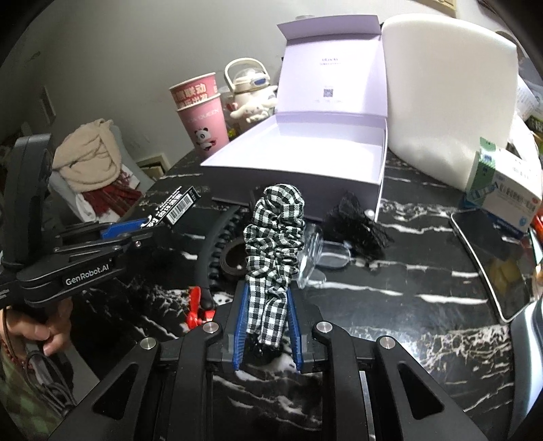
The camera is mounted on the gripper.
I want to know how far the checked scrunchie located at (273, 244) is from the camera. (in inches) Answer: 4.5 inches
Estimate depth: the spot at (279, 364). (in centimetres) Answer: 13.1 centimetres
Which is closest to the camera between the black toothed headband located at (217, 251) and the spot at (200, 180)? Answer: the black toothed headband located at (217, 251)
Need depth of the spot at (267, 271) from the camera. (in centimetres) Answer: 11.1 centimetres
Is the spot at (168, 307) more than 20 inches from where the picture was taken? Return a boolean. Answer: false
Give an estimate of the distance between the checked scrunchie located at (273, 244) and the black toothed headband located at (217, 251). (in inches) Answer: 4.1 inches
